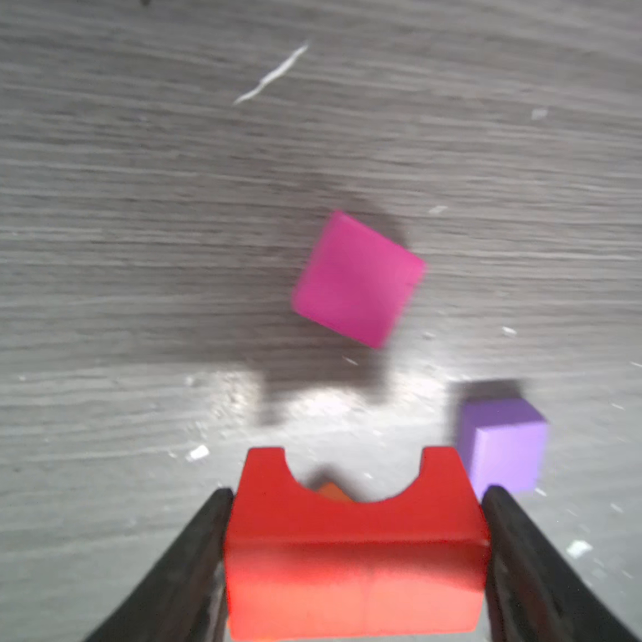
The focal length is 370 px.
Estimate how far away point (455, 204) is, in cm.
12.1
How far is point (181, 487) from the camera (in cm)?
13.2
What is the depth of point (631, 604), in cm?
21.5
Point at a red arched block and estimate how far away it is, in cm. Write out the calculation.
Pixel: (336, 569)
Edge pixels: (224, 544), (489, 543)
Apparent size = sqrt((489 - 224)**2 + (544 - 543)**2) = 265 px
Physical size ~ 5.3 cm
Depth = focal length * physical size / apparent size = 370 * 5.3 / 265 = 7.4 cm
